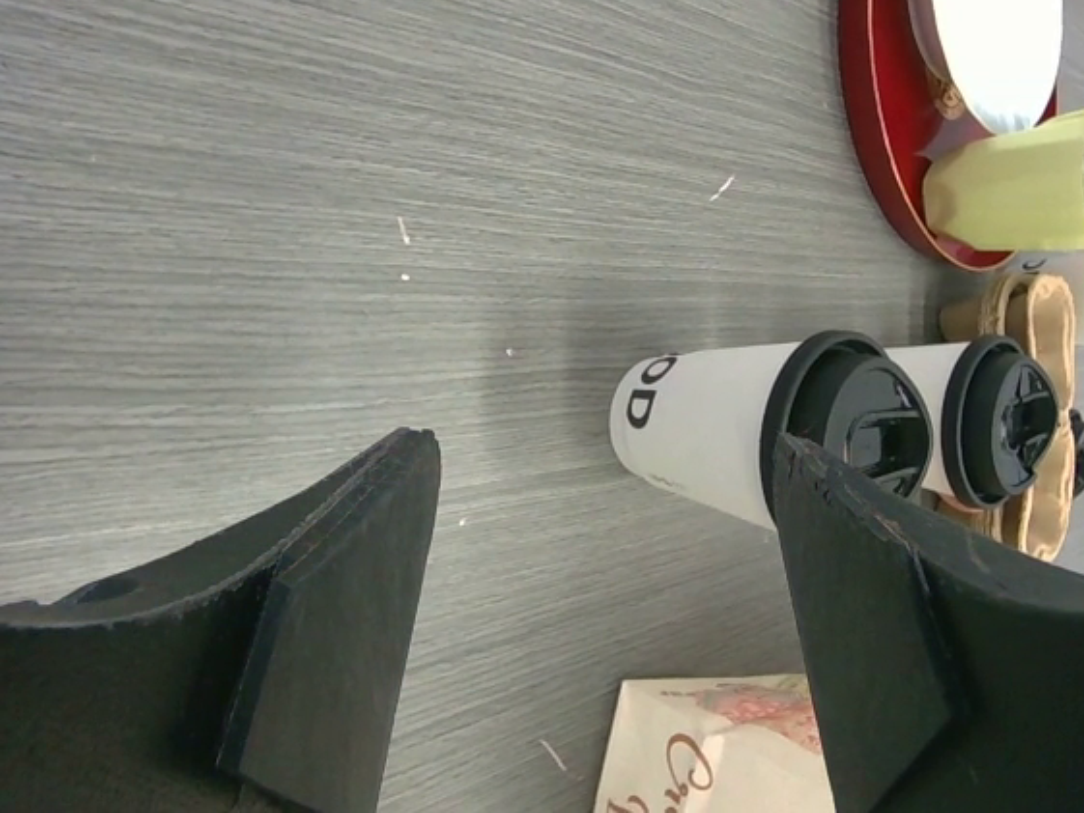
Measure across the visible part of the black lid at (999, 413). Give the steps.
Real span ≈ 8.7 cm
Edge pixels: (984, 505), (1012, 340)
Span in the image = √((1012 - 984)² + (505 - 340)²) = 167 px
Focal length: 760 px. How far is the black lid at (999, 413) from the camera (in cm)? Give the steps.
Depth = focal length · real span / span in the image = 760 · 8.7 / 167 = 39.6 cm
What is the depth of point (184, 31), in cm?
23.9
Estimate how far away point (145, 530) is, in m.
0.237
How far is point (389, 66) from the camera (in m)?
0.284
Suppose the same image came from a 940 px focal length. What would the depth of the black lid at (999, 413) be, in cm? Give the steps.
Depth = focal length · real span / span in the image = 940 · 8.7 / 167 = 49.0 cm
